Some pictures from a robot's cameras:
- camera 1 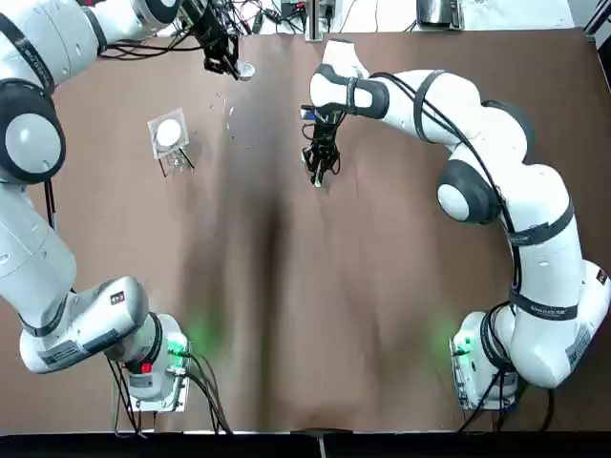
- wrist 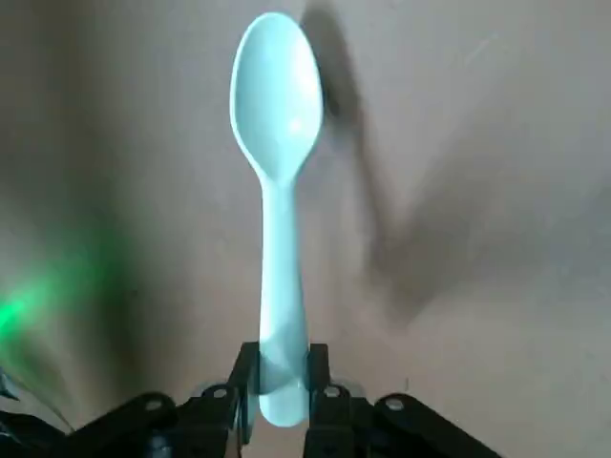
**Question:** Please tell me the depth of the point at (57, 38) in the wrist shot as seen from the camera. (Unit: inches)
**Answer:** 7.1 in.

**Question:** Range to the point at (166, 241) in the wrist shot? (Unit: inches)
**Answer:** 9.2 in.

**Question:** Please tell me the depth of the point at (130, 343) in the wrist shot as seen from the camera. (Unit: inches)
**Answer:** 13.1 in.

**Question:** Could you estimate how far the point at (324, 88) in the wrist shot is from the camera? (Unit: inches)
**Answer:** 5.7 in.

